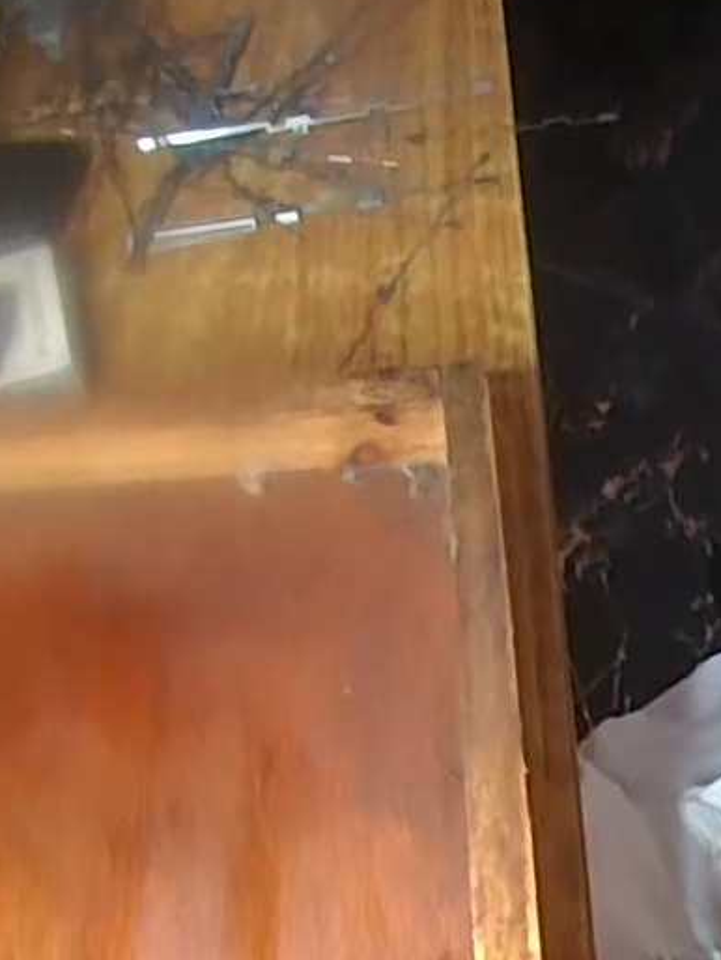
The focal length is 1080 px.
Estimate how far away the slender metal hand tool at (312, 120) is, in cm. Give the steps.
Opposite edges: (135, 145), (489, 93)
True size across the line of sight ≈ 13.9 cm
Apparent size = √((489 - 135)² + (145 - 93)²) = 358 px
Depth = focal length × true size / apparent size = 1080 × 13.9 / 358 = 41.9 cm
